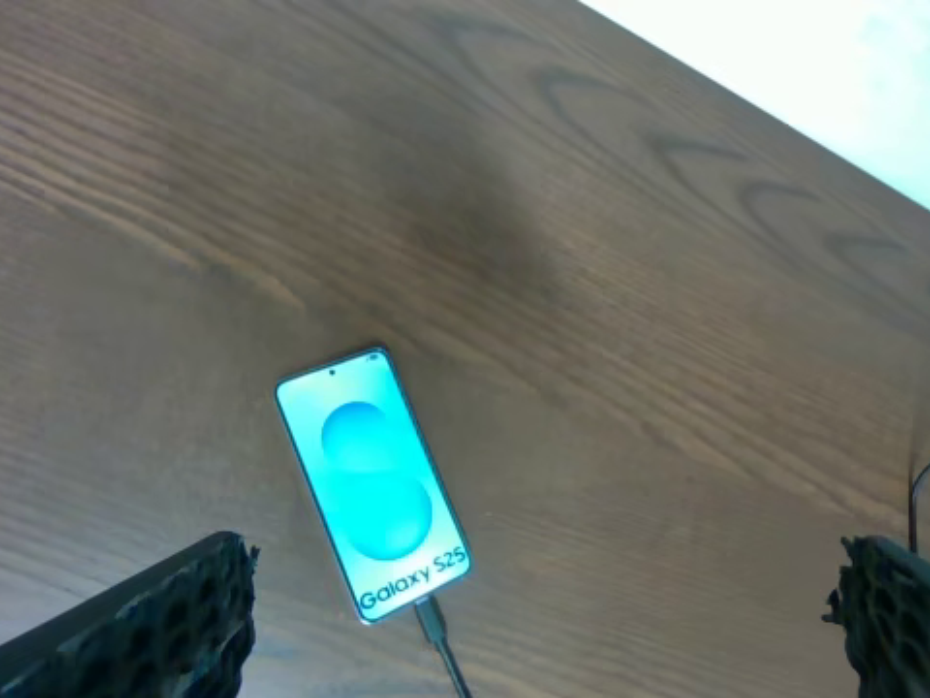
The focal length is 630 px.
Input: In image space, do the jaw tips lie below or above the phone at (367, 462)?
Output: Below
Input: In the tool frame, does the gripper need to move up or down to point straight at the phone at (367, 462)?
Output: Down
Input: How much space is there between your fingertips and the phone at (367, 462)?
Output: Roughly 0.289 metres
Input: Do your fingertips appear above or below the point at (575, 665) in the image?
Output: Above
